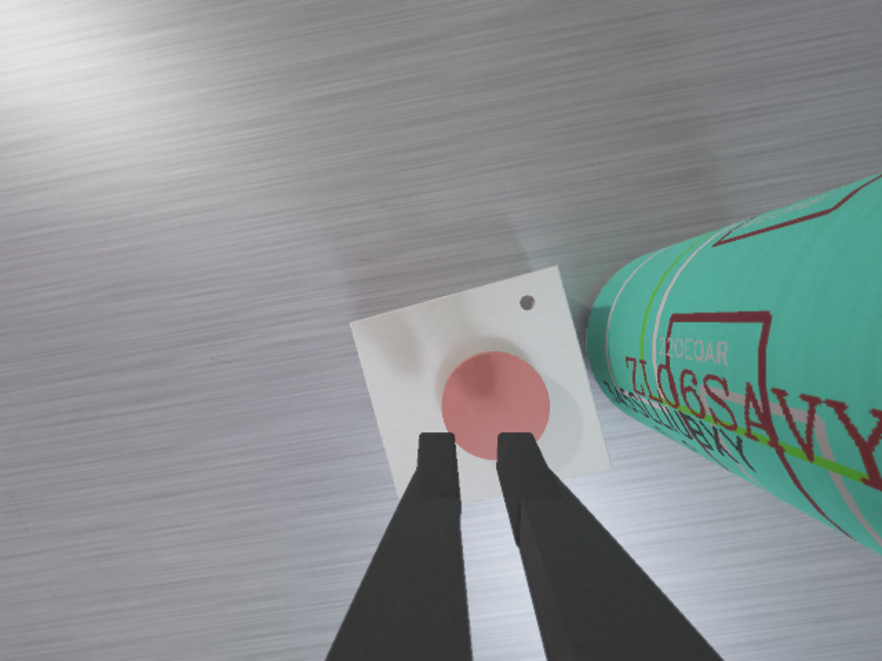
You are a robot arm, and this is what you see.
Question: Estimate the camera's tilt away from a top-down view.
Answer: approx. 2 deg

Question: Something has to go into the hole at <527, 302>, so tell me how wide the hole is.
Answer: approx. 0.5cm

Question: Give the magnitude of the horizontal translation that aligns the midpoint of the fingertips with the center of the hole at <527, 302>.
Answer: approx. 4.0cm

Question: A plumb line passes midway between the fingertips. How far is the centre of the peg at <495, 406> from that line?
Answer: approx. 0.9cm

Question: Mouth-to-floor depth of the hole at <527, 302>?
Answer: approx. 0.5cm

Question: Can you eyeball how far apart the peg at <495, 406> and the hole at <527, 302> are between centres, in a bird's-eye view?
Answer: approx. 3.1cm

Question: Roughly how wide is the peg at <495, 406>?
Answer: approx. 3.1cm

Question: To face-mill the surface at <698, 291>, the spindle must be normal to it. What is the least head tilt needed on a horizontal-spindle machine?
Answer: approx. 0 deg

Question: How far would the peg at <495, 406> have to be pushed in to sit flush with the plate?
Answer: approx. 0.6cm

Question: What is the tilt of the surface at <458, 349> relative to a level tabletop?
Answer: approx. 0 deg

